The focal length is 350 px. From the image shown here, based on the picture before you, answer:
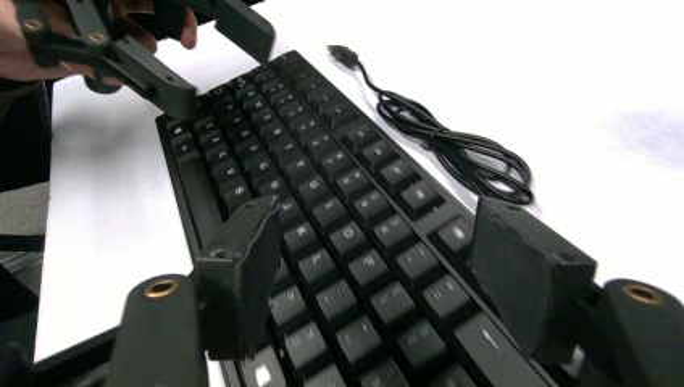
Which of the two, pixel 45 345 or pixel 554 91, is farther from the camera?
pixel 554 91

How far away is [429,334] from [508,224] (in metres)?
0.07

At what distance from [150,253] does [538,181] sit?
0.741 ft

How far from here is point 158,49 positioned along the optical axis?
0.40 meters

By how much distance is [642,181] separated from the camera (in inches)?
6.95

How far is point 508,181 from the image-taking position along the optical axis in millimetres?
186

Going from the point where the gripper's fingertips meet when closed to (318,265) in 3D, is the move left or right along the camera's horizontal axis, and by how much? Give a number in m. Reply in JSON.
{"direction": "left", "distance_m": 0.019}

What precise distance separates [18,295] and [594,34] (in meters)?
0.61

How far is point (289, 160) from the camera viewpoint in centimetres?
21.0

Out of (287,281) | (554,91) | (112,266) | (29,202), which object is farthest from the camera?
(29,202)

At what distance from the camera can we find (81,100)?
35.6cm

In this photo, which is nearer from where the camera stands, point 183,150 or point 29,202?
point 183,150

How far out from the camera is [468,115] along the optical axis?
0.23 m

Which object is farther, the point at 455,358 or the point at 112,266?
the point at 112,266

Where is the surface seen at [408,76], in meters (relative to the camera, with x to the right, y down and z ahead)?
(0.053, -0.092, 0.275)

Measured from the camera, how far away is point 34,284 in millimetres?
1032

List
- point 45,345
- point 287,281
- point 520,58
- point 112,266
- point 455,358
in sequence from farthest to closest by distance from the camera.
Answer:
point 520,58 > point 112,266 > point 45,345 > point 287,281 > point 455,358

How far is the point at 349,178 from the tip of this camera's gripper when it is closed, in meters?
0.08

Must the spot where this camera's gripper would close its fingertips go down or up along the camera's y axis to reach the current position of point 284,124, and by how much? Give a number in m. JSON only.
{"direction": "up", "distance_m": 0.053}

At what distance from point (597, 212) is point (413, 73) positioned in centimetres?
16.4

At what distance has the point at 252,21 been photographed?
8.18 inches

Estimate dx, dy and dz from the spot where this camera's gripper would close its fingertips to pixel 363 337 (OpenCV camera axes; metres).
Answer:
(0.000, 0.050, 0.024)

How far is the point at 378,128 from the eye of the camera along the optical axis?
21.4cm

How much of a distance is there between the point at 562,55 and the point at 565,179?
0.12 meters

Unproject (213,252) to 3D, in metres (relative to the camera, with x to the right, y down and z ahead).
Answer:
(-0.025, 0.011, 0.068)

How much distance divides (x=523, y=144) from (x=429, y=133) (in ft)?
0.18

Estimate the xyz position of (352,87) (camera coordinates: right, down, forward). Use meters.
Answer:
(0.009, -0.085, 0.281)
